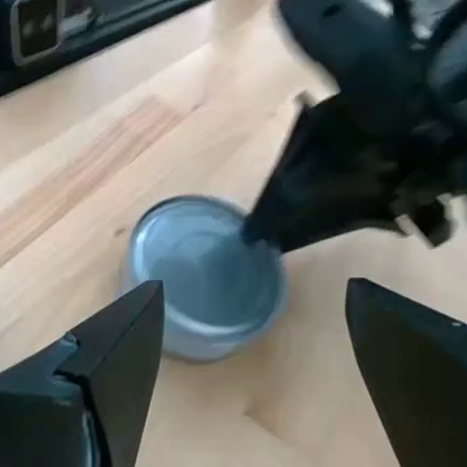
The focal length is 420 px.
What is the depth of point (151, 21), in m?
0.409
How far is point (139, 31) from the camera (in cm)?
39.9
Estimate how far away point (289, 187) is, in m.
0.214
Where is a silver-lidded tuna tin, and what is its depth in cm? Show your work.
Location: (221, 276)
Endpoints: (155, 205), (249, 340)
Size in pixels = sqrt((249 - 155)^2 + (340 - 205)^2) = 165 px
True size ≈ 8.6 cm
Depth = focal length * true size / size in pixels = 420 * 8.6 / 165 = 21.9 cm
